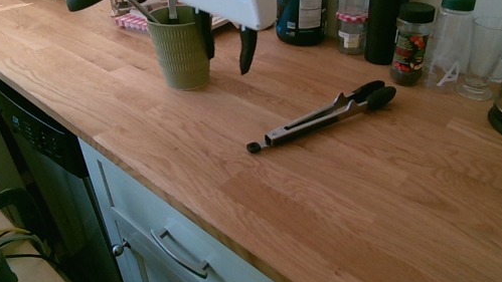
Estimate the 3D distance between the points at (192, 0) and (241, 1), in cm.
11.7
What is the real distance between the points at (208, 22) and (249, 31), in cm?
10.2
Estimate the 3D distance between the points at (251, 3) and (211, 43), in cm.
16.2
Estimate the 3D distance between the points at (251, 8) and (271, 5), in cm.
3.0
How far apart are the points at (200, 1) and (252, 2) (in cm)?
12.0
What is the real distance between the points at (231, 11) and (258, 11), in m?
0.058
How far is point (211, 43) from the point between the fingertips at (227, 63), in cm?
4.8
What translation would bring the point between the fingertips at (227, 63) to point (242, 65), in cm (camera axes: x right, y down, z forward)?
3.0, 0.8, -4.3
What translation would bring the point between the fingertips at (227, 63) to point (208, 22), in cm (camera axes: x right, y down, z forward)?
-3.1, -7.0, -1.6
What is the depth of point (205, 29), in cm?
69.0
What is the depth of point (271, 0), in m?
0.581
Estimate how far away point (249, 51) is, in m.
0.655
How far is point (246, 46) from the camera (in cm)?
64.1
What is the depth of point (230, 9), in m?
0.610
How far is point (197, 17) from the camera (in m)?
0.685
